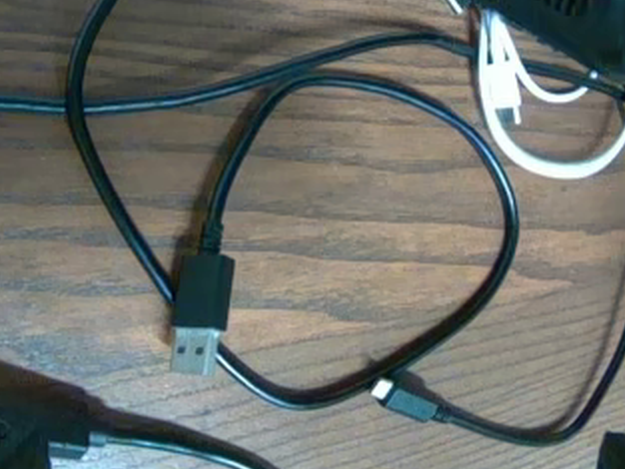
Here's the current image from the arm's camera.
Please report the distance between the lens and point 236,114. (Unit: centimetres) No need to be exact. Leave out the unit.
Answer:
20
From the camera, how far is point 498,112, in centimetres? No need to be exact. Leave out the unit.
Answer:
26
Which of these is closer to the viewer: point 174,182 or point 556,460?
Answer:
point 174,182
Who's farther from the camera here, point 264,140 or point 34,76?
Answer:
point 264,140
What is the distance between the camera and point 414,396, in centimetres? No need to be exact. Leave out the unit.
Answer:
22
Roughly how far is point 498,112 from point 556,460 in the actual scene, in centimetres? No need to be exact. Leave out the unit.
Answer:
14
Find the real distance, not the image one, between point 174,182 and point 236,114. (Unit: centimetres) No need to be exact. Leave out the unit.
Answer:
3
